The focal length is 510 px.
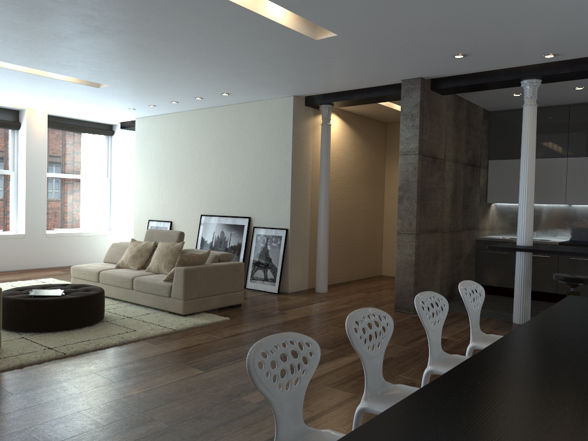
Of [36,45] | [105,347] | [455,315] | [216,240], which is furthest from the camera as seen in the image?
[216,240]

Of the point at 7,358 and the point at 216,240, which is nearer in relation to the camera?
the point at 7,358

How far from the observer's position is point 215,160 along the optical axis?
873 cm

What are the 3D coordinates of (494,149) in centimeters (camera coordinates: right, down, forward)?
(332, -118, 846)

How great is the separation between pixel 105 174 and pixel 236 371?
8.27m

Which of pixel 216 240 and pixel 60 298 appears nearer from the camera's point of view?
pixel 60 298

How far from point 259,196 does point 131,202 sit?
14.4 ft

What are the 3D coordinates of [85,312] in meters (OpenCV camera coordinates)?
(-2.15, 0.95, 5.26)

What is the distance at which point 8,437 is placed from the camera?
2.87 meters

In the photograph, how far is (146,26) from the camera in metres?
4.81

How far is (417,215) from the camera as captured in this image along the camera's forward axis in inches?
255

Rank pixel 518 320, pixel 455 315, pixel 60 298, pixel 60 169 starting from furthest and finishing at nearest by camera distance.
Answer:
pixel 60 169 → pixel 455 315 → pixel 518 320 → pixel 60 298

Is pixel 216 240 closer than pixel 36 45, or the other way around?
pixel 36 45

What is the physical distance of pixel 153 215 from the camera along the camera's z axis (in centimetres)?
983

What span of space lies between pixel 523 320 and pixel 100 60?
5.89 m

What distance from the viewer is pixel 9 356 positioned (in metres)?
4.27

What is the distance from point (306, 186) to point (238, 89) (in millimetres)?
1820

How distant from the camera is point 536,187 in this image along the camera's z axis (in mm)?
8055

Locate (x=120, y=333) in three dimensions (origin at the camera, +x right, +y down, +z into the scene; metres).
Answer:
(-1.73, 1.13, 5.09)

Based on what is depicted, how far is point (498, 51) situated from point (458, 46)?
18.7 inches

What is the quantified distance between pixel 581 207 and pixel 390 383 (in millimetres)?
6803

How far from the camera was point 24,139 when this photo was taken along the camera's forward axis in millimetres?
9503

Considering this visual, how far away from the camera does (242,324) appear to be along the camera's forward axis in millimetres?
5713
